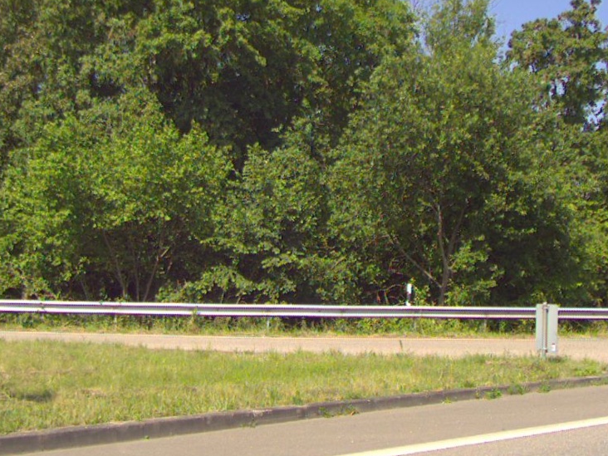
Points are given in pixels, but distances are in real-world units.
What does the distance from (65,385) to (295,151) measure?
24.7m

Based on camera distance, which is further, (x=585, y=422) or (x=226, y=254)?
(x=226, y=254)

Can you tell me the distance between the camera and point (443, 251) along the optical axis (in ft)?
94.4

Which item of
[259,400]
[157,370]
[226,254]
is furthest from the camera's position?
[226,254]

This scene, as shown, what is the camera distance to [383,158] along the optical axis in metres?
28.0

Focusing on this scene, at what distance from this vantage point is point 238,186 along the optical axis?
28.2 metres

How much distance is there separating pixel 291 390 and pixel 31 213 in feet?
70.2

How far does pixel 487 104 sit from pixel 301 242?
7.48m

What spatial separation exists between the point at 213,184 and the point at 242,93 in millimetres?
6008

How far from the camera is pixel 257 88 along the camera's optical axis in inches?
1298

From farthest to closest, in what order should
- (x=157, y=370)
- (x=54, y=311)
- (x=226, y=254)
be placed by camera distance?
(x=226, y=254) → (x=54, y=311) → (x=157, y=370)

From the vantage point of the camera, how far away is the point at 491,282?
94.8 feet

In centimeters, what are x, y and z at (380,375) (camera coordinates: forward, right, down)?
(1035, 95, 178)

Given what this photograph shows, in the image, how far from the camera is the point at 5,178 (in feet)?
103

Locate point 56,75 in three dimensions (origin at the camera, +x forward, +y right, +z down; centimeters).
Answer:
(3310, -1019, -606)

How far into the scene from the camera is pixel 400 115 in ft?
85.7

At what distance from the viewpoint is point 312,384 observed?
9372mm

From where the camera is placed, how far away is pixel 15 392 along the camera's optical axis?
7804 millimetres

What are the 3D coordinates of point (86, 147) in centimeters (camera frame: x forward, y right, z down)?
(2916, -789, -281)

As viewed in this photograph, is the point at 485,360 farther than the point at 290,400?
Yes

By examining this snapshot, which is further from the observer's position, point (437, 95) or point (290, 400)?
point (437, 95)

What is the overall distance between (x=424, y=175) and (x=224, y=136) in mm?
7653

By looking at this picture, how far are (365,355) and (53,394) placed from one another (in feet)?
19.3
